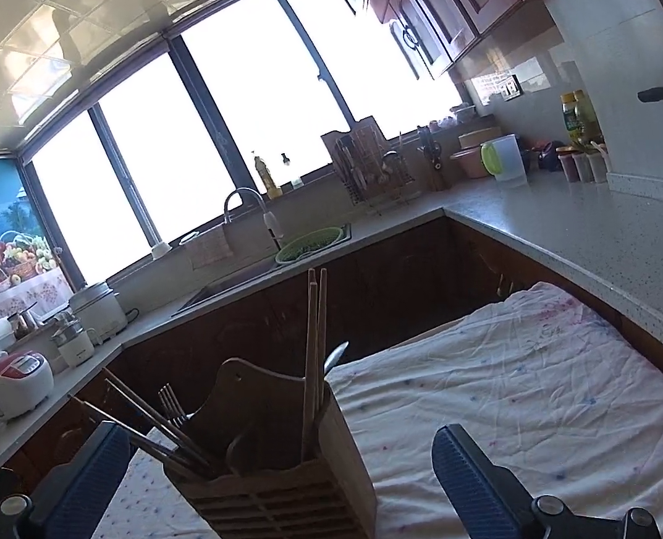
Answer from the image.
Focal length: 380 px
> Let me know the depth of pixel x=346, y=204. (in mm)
1817 mm.
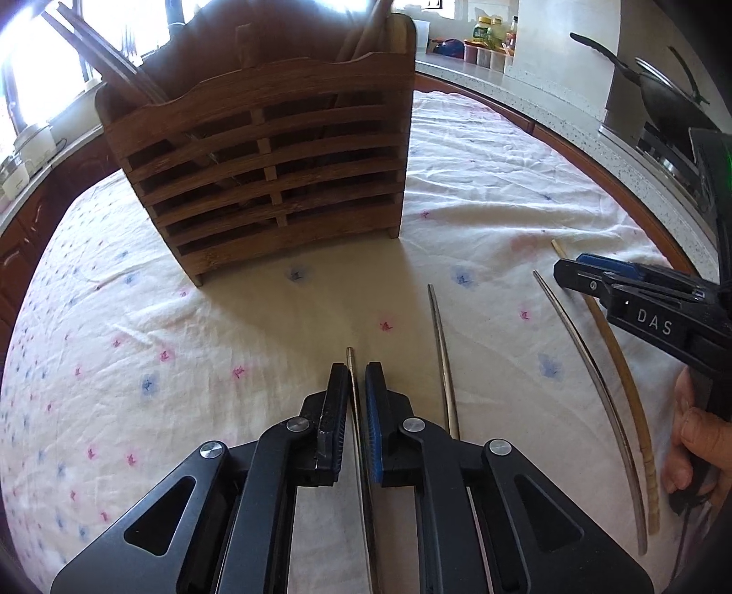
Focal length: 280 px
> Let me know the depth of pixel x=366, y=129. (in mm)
120 mm.
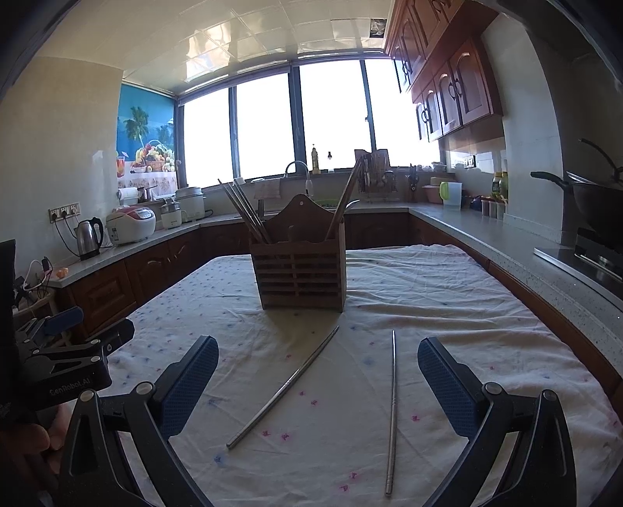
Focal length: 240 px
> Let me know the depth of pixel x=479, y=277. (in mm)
431 mm.
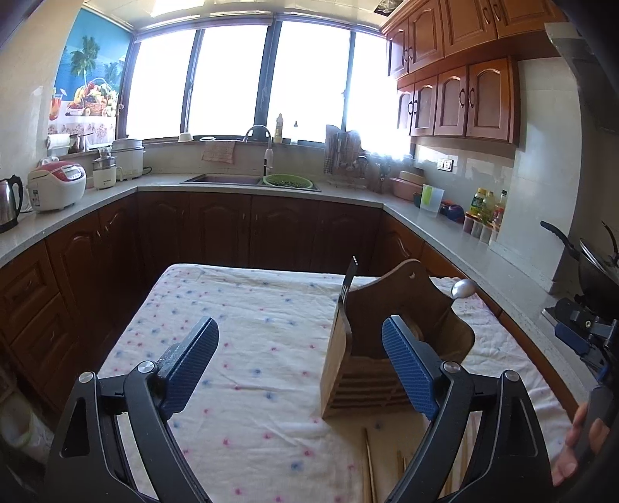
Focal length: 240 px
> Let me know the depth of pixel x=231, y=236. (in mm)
1286 mm.
